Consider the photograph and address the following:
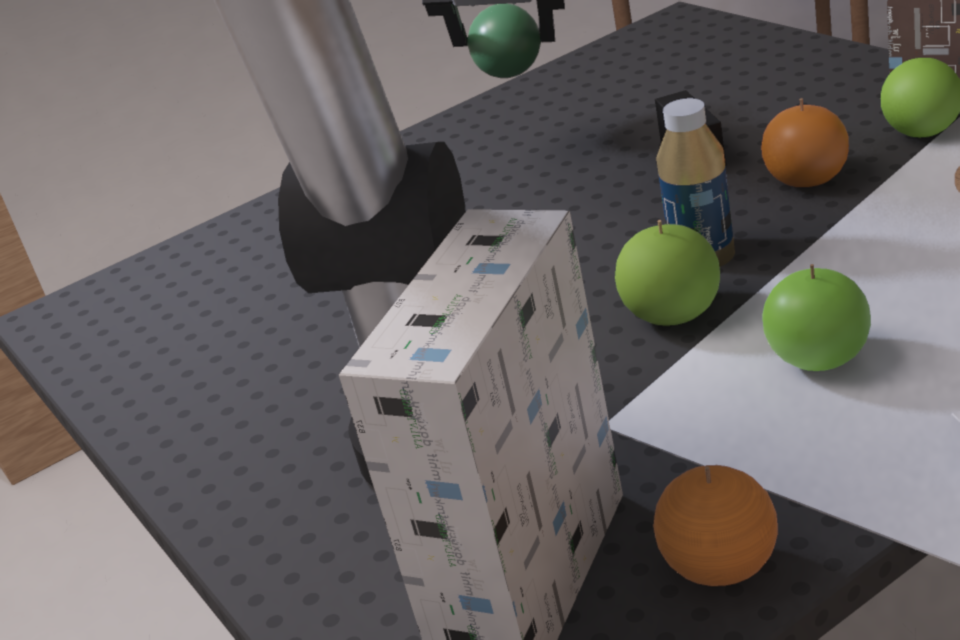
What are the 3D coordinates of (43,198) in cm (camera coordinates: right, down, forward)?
(-101.2, -28.2, 304.9)

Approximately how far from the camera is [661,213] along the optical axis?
111.5 centimetres

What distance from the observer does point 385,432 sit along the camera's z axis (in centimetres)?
63.2

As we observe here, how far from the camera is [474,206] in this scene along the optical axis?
1196 millimetres

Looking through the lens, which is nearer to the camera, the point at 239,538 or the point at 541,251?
the point at 541,251

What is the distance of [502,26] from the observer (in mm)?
1165

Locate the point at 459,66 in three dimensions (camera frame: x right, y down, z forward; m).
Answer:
(-0.050, -0.621, 3.223)

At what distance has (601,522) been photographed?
78.6 centimetres

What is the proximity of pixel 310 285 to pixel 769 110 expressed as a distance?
60.7 centimetres

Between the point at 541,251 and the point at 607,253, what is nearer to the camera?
the point at 541,251

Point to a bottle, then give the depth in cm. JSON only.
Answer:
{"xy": [695, 177], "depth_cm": 98.0}

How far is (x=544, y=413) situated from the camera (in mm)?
695

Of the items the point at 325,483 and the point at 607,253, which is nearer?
the point at 325,483

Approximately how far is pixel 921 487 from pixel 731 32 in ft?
2.526

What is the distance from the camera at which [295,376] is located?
3.327 feet

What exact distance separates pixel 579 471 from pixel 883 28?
241.7 cm

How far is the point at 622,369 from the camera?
93.4cm

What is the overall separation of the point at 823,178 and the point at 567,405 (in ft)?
1.486
